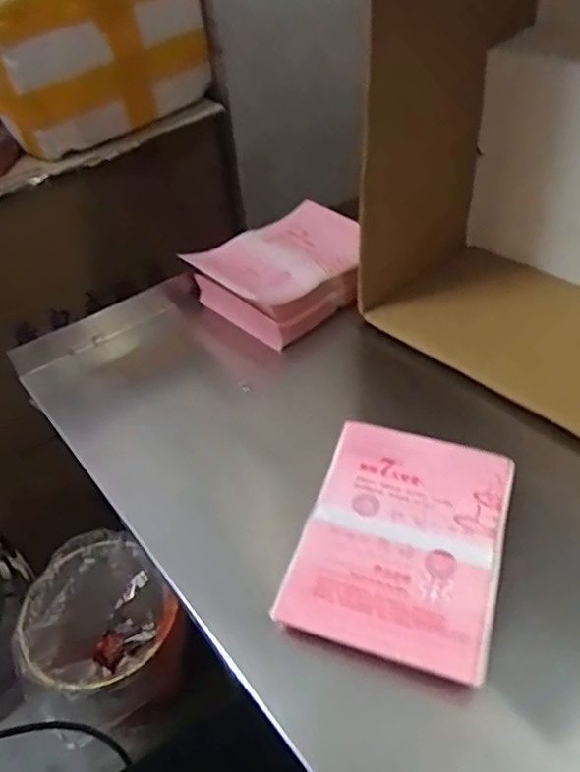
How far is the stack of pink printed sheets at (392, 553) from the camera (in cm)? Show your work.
Opposite edges: (442, 441), (374, 655)
Real size ≈ 15.1 cm
Size in the image = sqrt((442 - 374)^2 + (655 - 441)^2) = 225 px
Focal length ≈ 620 px
Distance from the camera = focal length * real size / size in the image = 620 * 15.1 / 225 = 41.6 cm
